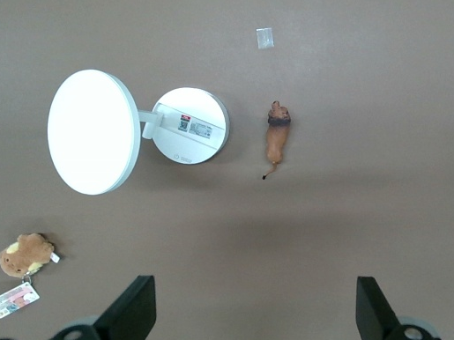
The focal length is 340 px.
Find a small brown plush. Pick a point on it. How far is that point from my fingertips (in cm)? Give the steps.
Where the fingertips would meet: at (257, 284), depth ≈ 16.4 cm
Small brown plush: at (24, 257), depth ≈ 56.2 cm
Ahead = object depth − fingertip depth = 56.2 − 16.4 = 39.8 cm
Right of the fingertips ≈ -41.2 cm
Down from the fingertips ≈ 10.8 cm
Total distance = √(ahead² + right² + down²) = √(39.8² + (-41.2)² + 10.8²) = 58.3 cm
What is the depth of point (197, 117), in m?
0.525
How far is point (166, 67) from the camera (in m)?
0.541
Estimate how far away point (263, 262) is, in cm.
58.6
